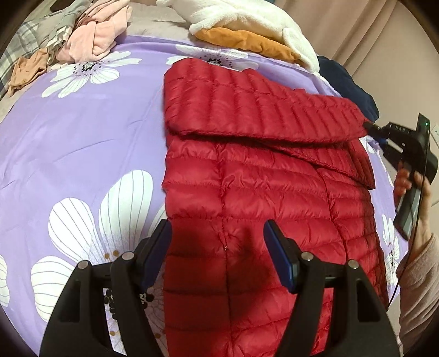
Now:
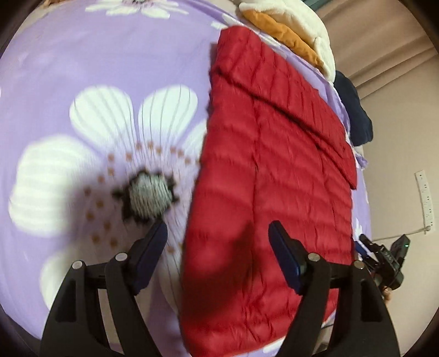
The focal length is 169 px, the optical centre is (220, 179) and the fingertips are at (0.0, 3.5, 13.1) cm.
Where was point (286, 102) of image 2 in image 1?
[259, 126]
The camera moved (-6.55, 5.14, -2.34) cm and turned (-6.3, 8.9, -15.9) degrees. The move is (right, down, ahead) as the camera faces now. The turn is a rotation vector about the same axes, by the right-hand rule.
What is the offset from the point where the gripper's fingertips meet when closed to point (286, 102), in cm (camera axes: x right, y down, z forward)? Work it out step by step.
In image 1: (259, 126)
Lens distortion: too large to triangulate
Estimated depth ≈ 21.9 cm
Right of the camera ≈ 9.8 cm
Down from the camera ≈ -11.5 cm
From the fingertips = (right, down, depth) - fingertips = (9.8, -11.5, 21.9) - (0.0, 3.5, 13.1) = (9.8, -15.0, 8.8) cm
Between the fingers? no
